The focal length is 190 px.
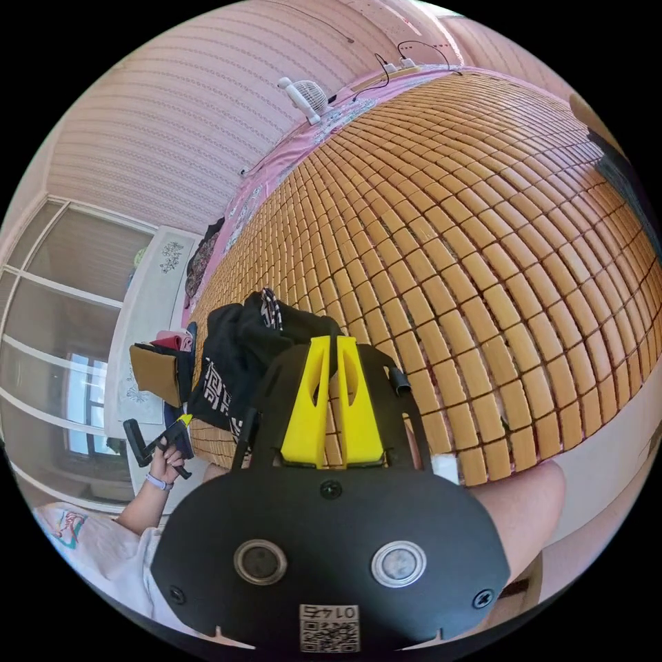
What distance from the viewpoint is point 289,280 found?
0.31m

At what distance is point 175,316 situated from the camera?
1.15 m

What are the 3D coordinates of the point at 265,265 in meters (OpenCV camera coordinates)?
(-0.151, -0.164, 0.404)

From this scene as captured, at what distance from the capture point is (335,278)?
242 millimetres

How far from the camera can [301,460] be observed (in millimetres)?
57

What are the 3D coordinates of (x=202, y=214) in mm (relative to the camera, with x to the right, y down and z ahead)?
(-1173, -1118, 1292)

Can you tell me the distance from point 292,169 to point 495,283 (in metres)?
0.67

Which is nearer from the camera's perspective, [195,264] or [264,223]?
[264,223]

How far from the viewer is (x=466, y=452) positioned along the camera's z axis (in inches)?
4.57

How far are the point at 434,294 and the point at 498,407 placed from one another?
4.32 inches

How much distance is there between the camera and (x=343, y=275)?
0.23 meters

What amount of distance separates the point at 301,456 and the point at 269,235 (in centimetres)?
49.3

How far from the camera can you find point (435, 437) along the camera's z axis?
135mm

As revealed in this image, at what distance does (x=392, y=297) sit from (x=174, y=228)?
2.14m

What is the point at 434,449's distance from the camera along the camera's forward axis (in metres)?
0.13

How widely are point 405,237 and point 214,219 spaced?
192.7 cm

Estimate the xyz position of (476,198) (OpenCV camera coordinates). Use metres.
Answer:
(0.151, -0.147, 0.138)

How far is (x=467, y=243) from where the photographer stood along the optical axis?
0.14m

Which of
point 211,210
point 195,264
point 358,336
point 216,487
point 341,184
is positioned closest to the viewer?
point 216,487

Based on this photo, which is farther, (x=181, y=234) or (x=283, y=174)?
(x=181, y=234)

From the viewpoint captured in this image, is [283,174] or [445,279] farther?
[283,174]

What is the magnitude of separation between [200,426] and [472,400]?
0.74 m

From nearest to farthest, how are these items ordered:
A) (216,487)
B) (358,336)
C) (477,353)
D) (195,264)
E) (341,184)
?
1. (216,487)
2. (477,353)
3. (358,336)
4. (341,184)
5. (195,264)
